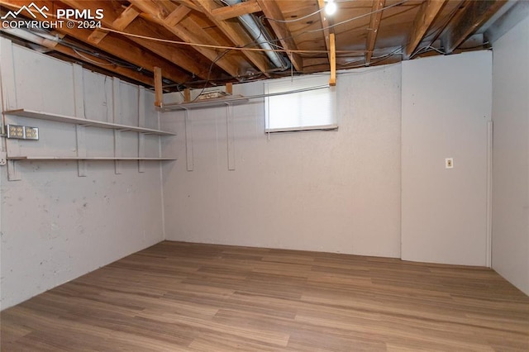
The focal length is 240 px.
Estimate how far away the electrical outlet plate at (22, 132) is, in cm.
221.5
